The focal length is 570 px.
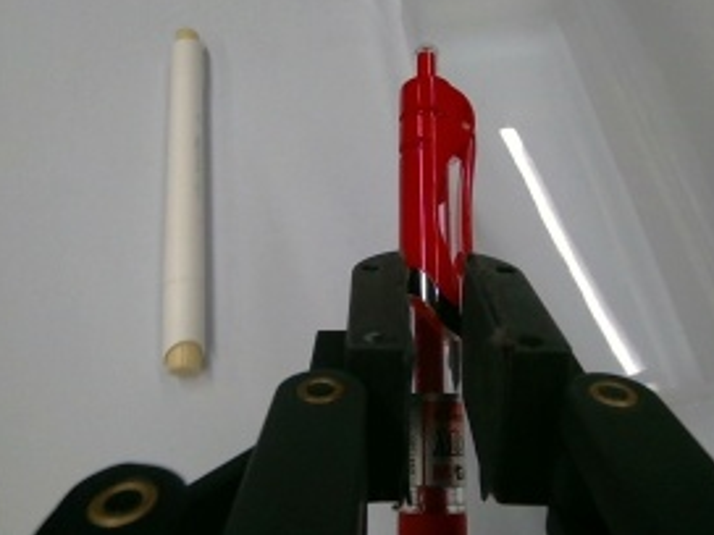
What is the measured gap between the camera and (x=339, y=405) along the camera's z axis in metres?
0.065

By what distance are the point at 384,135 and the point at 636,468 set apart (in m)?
0.182

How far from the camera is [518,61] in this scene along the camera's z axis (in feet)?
0.770

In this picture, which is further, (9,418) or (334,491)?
(9,418)

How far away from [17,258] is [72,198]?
1.13 inches

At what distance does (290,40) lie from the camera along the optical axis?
24.7 cm

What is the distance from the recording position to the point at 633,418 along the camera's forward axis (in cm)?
6.1

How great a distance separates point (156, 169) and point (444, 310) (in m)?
0.163

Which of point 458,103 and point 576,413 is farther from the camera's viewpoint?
point 458,103

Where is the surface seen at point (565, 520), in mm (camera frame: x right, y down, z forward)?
(24, 29, 65)

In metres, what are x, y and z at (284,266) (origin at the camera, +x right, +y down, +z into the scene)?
(-0.025, -0.001, 0.198)

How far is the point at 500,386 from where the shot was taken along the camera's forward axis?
0.225ft

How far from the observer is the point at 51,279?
0.201 m

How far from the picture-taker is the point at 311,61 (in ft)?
0.789

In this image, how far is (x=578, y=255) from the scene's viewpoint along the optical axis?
194 mm

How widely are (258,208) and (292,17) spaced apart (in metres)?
0.101

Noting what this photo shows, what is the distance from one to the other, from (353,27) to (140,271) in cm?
13.8

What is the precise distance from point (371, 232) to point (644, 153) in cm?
10.8

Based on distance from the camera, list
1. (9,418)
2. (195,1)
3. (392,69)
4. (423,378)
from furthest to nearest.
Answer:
(195,1)
(392,69)
(9,418)
(423,378)

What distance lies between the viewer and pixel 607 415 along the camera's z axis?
0.061 meters

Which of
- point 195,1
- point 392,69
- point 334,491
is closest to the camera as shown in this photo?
point 334,491

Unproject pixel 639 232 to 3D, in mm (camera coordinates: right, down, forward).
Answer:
(99, -12, 197)

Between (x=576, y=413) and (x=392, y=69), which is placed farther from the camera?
(x=392, y=69)
